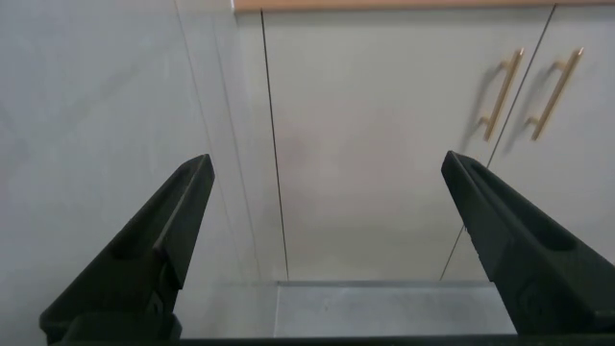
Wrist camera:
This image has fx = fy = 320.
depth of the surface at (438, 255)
roughly 75.2 centimetres
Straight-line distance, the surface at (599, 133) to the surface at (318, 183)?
roughly 49.4 centimetres
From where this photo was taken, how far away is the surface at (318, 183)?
roughly 58.7 centimetres
